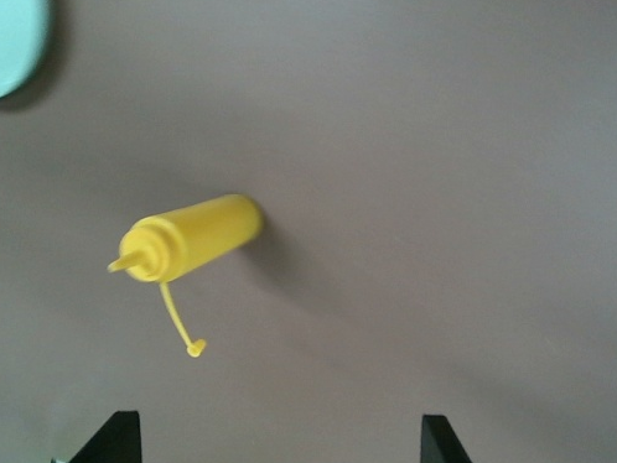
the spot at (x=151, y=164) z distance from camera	18.9 inches
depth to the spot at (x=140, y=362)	21.4 inches
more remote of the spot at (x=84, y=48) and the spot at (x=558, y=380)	the spot at (x=84, y=48)
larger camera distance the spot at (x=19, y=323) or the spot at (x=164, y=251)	the spot at (x=19, y=323)
